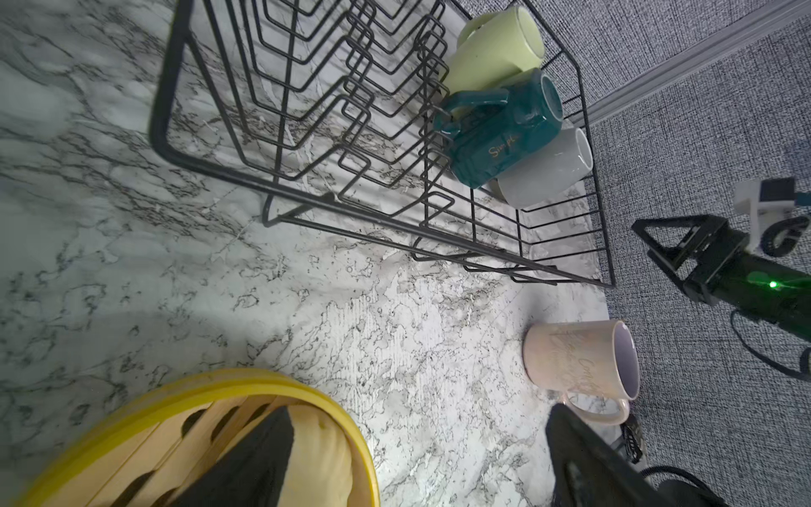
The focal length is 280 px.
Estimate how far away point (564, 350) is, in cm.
36.1
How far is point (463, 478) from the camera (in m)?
0.29
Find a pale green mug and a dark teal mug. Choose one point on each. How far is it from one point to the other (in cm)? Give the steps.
Pale green mug: pixel (499, 44), depth: about 29.7 cm
Dark teal mug: pixel (511, 124), depth: about 27.8 cm
Difference across the image: about 8.6 cm
Depth difference = 29.7 - 27.8 = 1.9 cm
Distance = sqrt(difference across the image^2 + depth difference^2) = sqrt(8.6^2 + 1.9^2) = 8.8 cm
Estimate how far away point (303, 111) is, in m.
0.26
